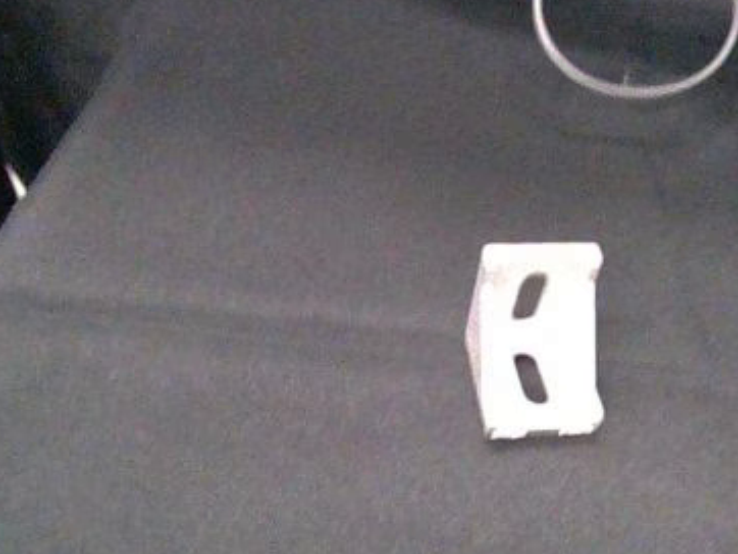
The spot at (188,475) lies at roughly 8.8 inches from the camera.
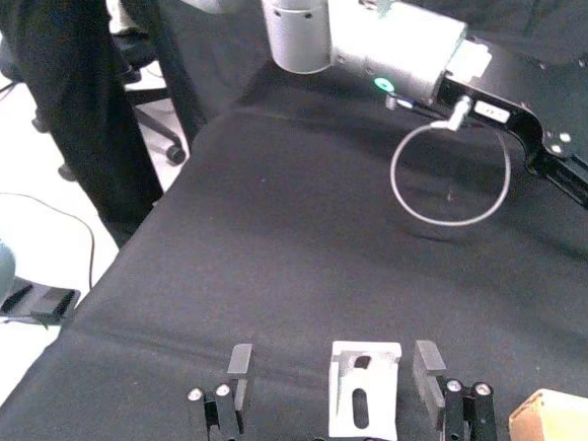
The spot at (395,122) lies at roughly 16.5 inches from the camera.
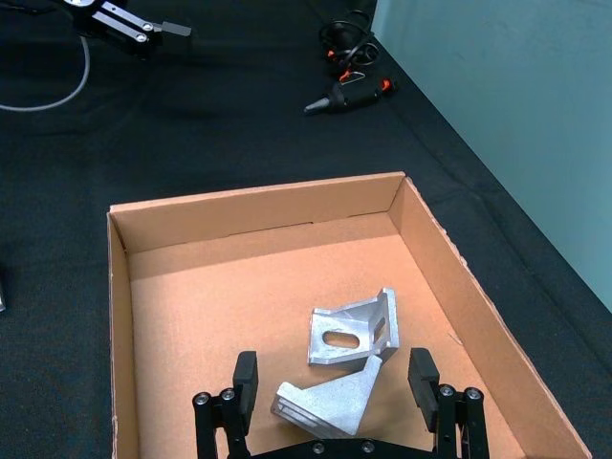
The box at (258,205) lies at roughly 10.0 inches from the camera.
